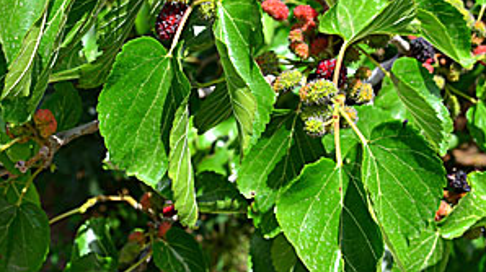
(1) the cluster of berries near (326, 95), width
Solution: Close to 0.063 m.
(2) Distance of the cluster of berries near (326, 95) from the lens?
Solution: Close to 0.553 m.
